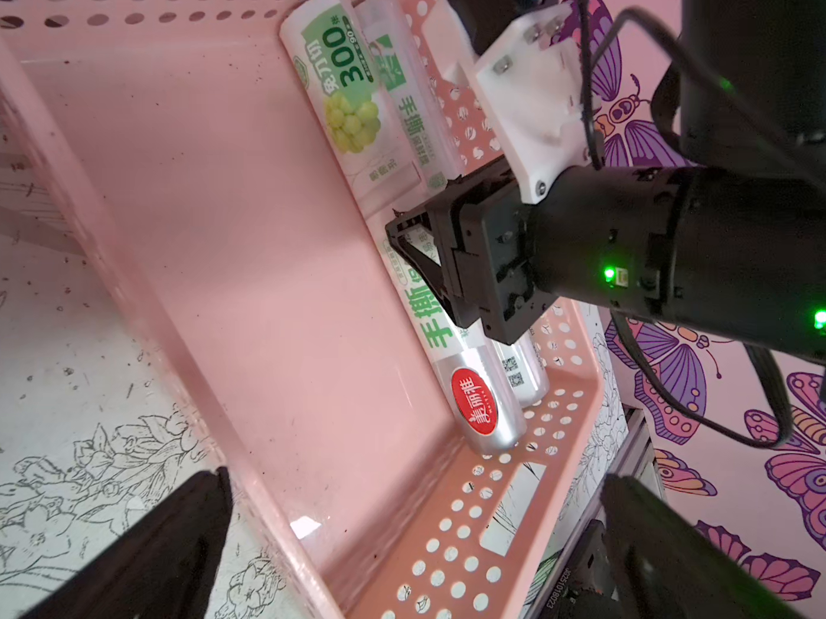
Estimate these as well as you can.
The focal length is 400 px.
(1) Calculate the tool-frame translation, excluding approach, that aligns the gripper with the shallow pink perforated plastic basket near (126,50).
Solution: Aligning the claw with the shallow pink perforated plastic basket near (126,50) in the end effector's frame takes 13.9 cm left and 9.1 cm up.
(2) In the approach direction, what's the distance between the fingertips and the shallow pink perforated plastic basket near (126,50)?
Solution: The shallow pink perforated plastic basket near (126,50) is 15.4 cm ahead.
